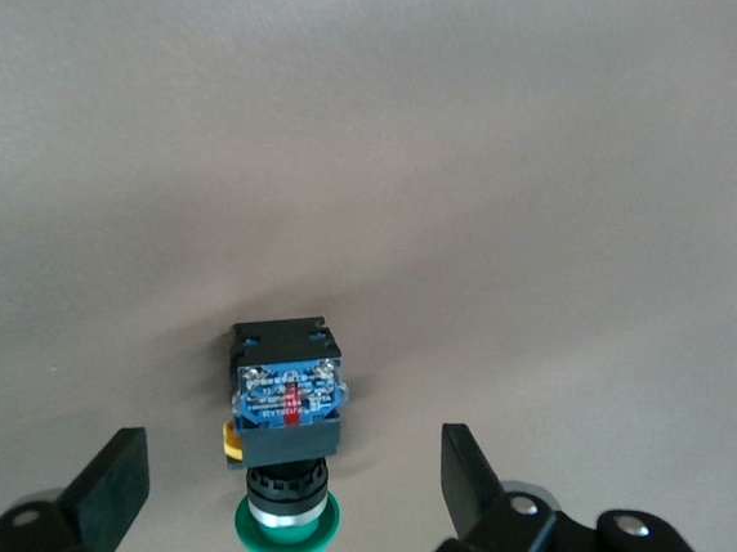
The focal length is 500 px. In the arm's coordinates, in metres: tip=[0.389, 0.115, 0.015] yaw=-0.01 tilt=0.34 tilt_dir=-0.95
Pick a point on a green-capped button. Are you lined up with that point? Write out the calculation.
Green-capped button: pixel (286, 416)
Spot straight below the gripper: (297, 437)
Gap right in the picture: about -0.003 m
Gap up in the picture: about 0.009 m
Picture right, in the arm's axes = (cos(yaw), sin(yaw)) = (cos(-0.01), sin(-0.01)) = (1.000, -0.010)
Picture up, in the arm's axes = (-sin(yaw), cos(yaw)) = (0.010, 1.000)
Move = gap right * picture right + gap up * picture up = -0.003 * (1.000, -0.010) + 0.009 * (0.010, 1.000) = (-0.003, 0.009) m
Goal = tip + move = (0.389, 0.115) + (-0.003, 0.009) = (0.386, 0.124) m
Length of the move = sqrt((-0.003)^2 + 0.009^2) = 0.009 m
Lined up (within 0.02 m)? 0.009 < 0.02, so yes
